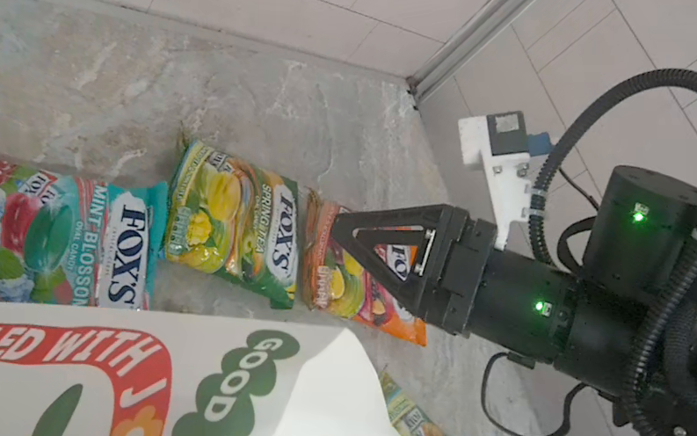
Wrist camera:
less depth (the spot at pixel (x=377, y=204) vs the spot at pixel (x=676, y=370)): The spot at pixel (x=676, y=370)
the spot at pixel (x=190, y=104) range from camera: 62.4 cm
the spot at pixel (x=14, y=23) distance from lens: 53.6 cm
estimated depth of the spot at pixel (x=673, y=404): 31.8 cm
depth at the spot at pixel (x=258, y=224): 57.3 cm
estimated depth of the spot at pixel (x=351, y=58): 87.2 cm
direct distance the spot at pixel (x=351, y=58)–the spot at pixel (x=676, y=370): 65.1 cm
